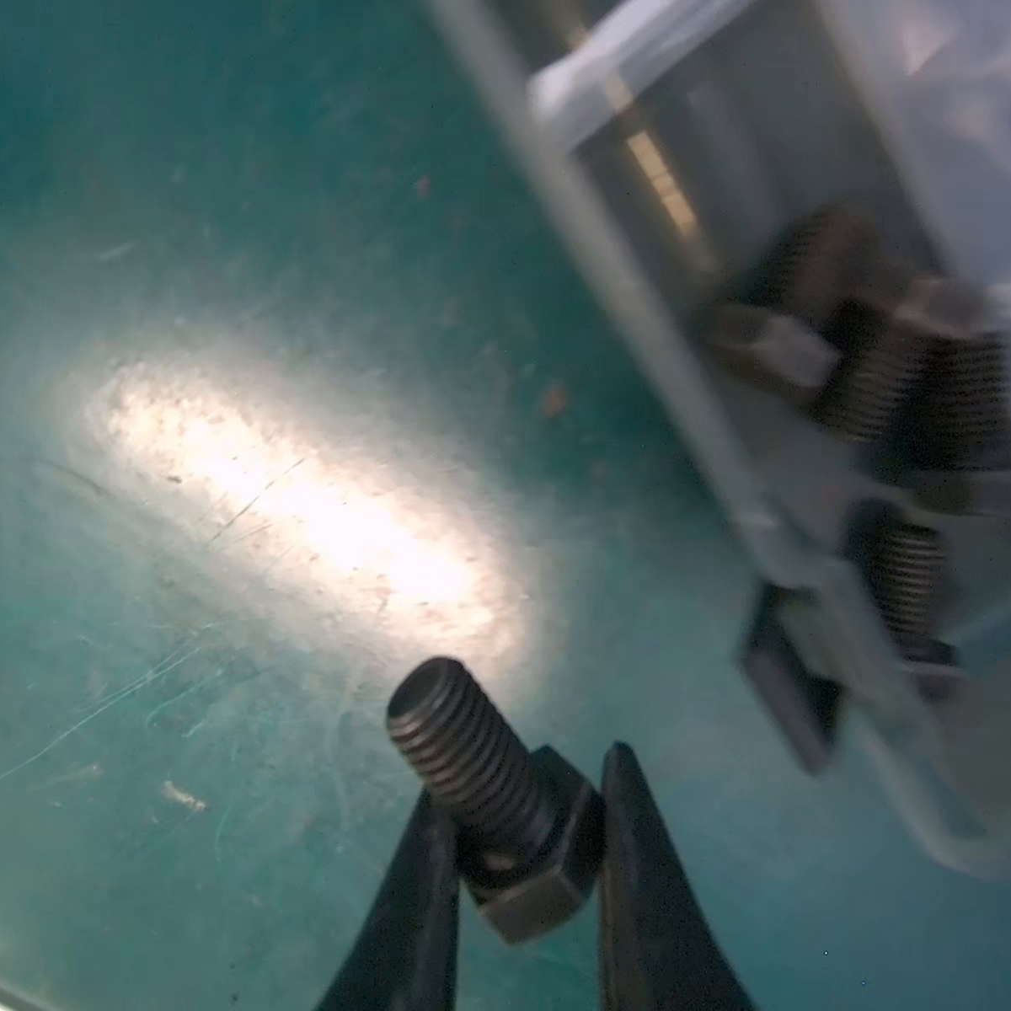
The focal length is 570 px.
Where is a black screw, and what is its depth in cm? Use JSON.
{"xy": [450, 731], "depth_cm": 7.2}
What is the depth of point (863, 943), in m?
0.173
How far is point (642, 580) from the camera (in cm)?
14.4
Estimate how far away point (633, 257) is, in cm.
12.4
